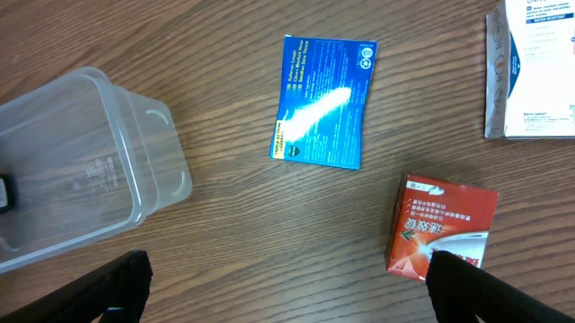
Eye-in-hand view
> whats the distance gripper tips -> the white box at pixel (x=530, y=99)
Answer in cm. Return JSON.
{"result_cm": 23.4}
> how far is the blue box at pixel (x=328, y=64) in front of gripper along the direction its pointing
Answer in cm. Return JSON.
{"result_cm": 19.3}
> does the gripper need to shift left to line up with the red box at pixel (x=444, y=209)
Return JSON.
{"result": false}
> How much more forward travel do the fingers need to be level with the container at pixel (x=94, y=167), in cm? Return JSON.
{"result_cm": 23.7}
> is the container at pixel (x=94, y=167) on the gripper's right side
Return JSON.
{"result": false}
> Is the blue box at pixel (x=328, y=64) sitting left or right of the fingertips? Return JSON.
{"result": "right"}
